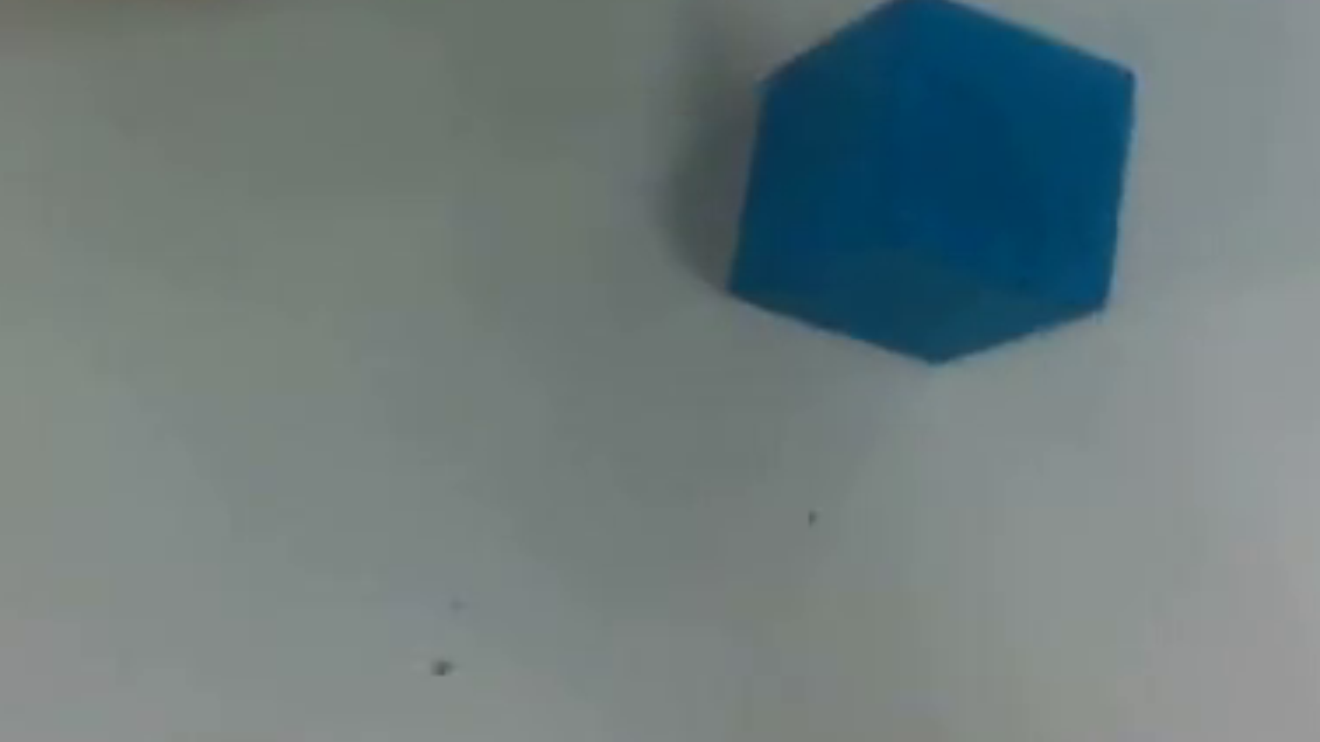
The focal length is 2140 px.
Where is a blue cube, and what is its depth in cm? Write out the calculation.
Position in the image: (936, 194)
Edges: (758, 147), (1117, 209)
Apparent size = sqrt((1117 - 758)**2 + (209 - 147)**2) = 364 px
True size ~ 6.6 cm
Distance = focal length * true size / apparent size = 2140 * 6.6 / 364 = 38.8 cm
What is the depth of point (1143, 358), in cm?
44.3
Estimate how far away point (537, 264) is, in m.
0.40
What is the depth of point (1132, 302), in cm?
44.5
